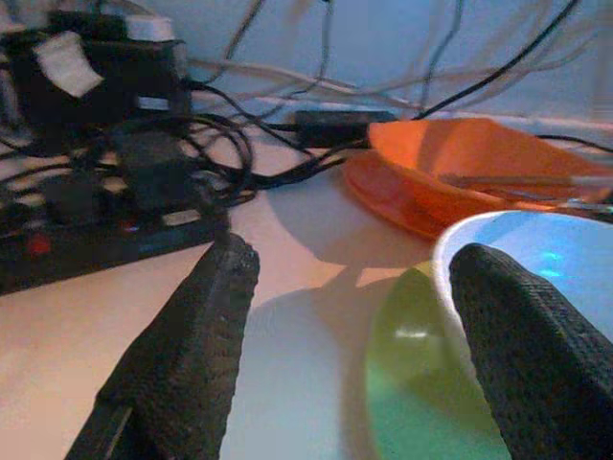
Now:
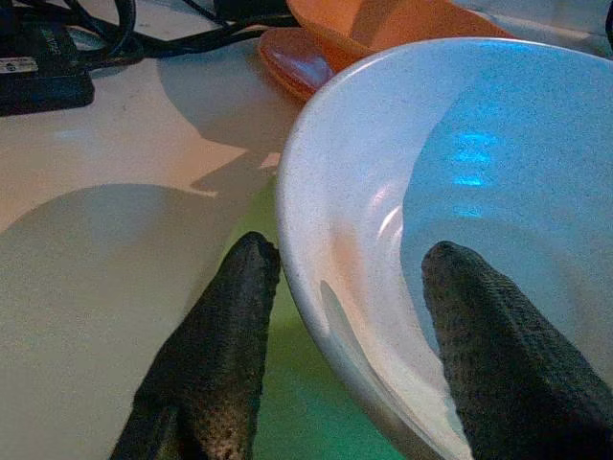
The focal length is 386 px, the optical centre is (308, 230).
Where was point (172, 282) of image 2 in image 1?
[320, 382]
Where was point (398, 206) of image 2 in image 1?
hidden
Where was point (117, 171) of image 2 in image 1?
[259, 291]
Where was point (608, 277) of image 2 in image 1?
out of view
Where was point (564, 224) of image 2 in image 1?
out of view
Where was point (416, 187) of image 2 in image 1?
hidden
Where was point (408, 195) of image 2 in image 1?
hidden
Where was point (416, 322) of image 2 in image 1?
hidden
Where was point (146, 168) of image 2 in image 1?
[279, 287]
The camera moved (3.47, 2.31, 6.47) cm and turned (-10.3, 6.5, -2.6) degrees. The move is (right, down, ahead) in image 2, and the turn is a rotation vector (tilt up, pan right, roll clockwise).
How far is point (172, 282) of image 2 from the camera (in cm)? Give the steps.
In image 1: (320, 382)
Lens distortion: small
Without the rotation = (320, 382) rotated by (10.3, -6.5, 2.6) degrees = (271, 306)
Shift in x = 271 - 172 = 99 px
Pixels from centre = 271 - 308 = -37 px
Depth = (focal length * move right - pixels from centre * move ahead) / shift = (386 * 3.47 - (-37) * 6.47) / 99 = (1339.42 - (-239.39)) / 99 = 1578.81 / 99 = 15.9 cm
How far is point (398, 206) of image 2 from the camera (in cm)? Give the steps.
In image 1: hidden, so can't triangulate
Estimated depth ~ 16.0 cm
